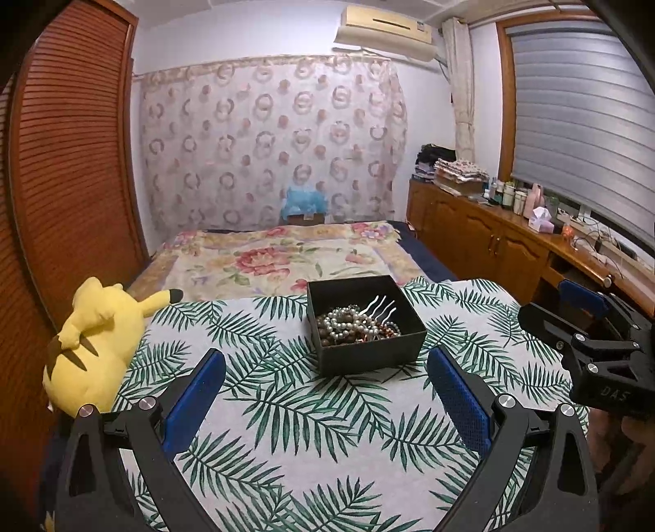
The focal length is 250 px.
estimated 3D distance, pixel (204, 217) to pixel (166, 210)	0.4 meters
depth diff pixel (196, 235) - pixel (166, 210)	-0.5 meters
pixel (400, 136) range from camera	1.9 meters
